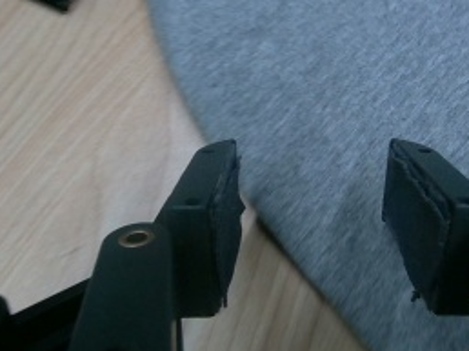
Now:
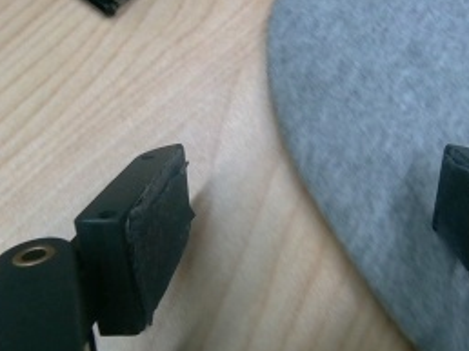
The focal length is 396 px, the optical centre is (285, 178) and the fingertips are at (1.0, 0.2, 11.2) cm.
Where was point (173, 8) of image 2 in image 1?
out of view
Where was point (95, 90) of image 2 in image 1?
[62, 72]
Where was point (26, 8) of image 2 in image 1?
out of view
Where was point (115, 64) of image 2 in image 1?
[75, 49]
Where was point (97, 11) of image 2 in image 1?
[53, 10]
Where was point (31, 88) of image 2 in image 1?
[9, 80]
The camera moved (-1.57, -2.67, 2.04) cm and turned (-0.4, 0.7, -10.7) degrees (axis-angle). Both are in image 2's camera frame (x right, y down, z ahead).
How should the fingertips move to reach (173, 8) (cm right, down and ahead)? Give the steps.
In image 1: out of view, so can't triangulate
Estimated depth: about 13.3 cm
Right of the camera = (x - centre x) * depth / focal length = (173 - 285) * 13.3 / 396 = -3.8 cm
Down from the camera = (y - centre y) * depth / focal length = (8 - 178) * 13.3 / 396 = -5.7 cm
From the fingertips = (right, down, depth) - fingertips = (-3.8, -5.7, 13.3) - (1.0, 0.2, 11.2) = (-4.8, -5.9, 2.1) cm
Would the fingertips close on that exact spot? no
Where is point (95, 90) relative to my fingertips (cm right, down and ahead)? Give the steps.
In image 1: (62, 72)
Lens distortion: small
Without the rotation = (62, 72) rotated by (0.4, -0.7, 10.7) degrees = (79, 28)
Disparity in y = 28 - 90 = -62 px
Pixels from centre = 28 - 178 = -150 px
Depth = (focal length * move down - pixels from centre * move ahead) / disparity = (396 * (-2.67) - (-150) * 2.04) / (-62) = (-1057.32 - (-306)) / (-62) = -751.32 / (-62) = 12.1 cm
Right of the camera = (x - centre x) * depth / focal length = (95 - 285) * 12.1 / 396 = -5.8 cm
Down from the camera = (y - centre y) * depth / focal length = (90 - 178) * 12.1 / 396 = -2.7 cm
From the fingertips = (right, down, depth) - fingertips = (-5.8, -2.7, 12.1) - (1.0, 0.2, 11.2) = (-6.8, -2.9, 0.9) cm
Would the fingertips close on that exact spot? no
